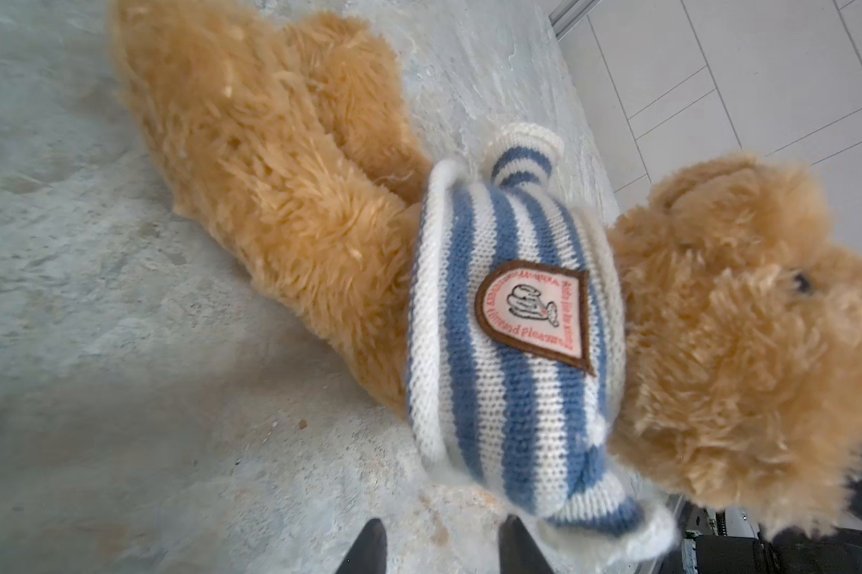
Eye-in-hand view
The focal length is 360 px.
* **fingertips → the shirt located at x=460, y=329:** 5.1 cm
